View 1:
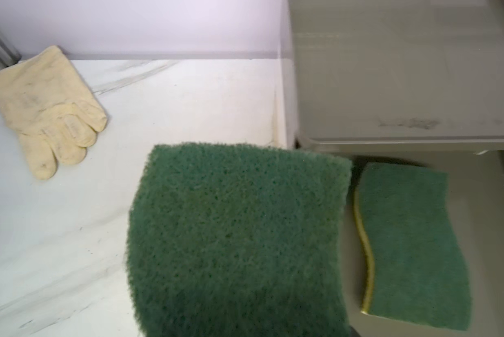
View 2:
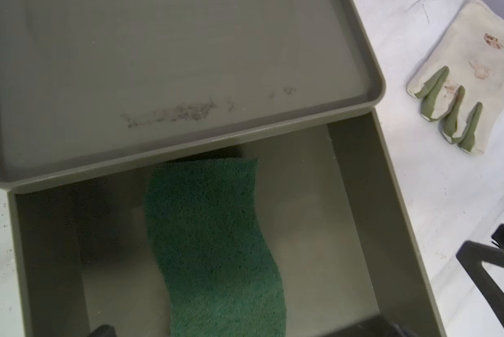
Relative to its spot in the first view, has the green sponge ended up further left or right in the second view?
left
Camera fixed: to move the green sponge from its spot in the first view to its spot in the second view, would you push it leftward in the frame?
yes
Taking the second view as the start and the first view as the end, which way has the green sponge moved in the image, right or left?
right
